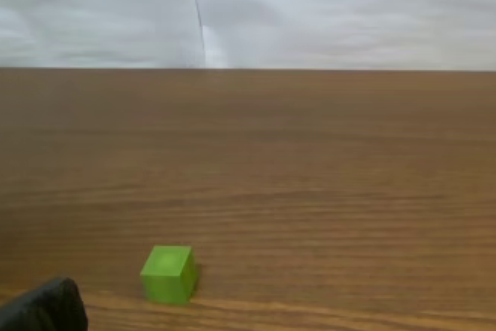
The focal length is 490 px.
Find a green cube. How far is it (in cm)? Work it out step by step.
Pixel: (167, 273)
Opposite edges: (140, 275), (197, 275)
Size in the image = 197 - 140 = 57 px
Real size ≈ 3.6 cm
Depth = focal length * real size / size in the image = 490 * 3.6 / 57 = 30.9 cm
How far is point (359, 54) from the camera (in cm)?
62.7
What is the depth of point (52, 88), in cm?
62.5
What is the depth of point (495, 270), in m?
0.331
